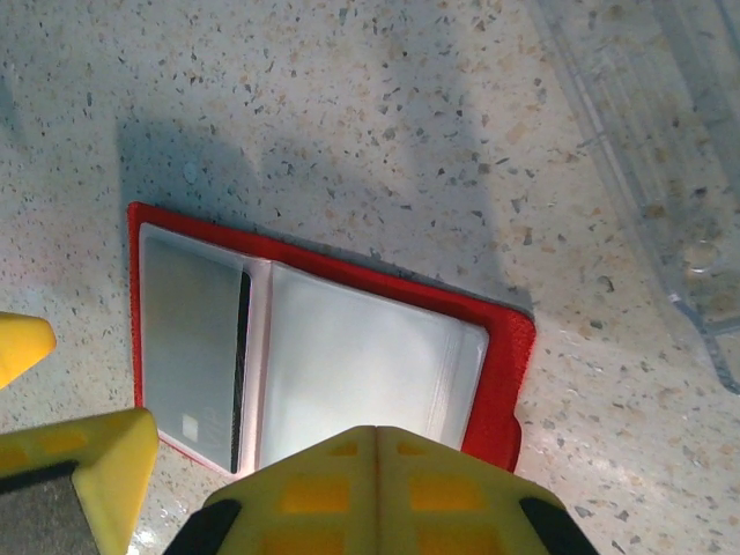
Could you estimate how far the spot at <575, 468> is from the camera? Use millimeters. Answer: 123 mm or so.
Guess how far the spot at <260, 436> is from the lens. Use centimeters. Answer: I'd say 16.7 cm.
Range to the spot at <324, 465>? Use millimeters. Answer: That's 73 mm.
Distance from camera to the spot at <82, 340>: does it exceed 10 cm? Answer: Yes.
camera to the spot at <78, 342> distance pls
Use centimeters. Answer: Estimated at 23.3 cm.
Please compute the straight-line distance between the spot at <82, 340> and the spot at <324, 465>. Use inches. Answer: Best guess: 8.3 in.
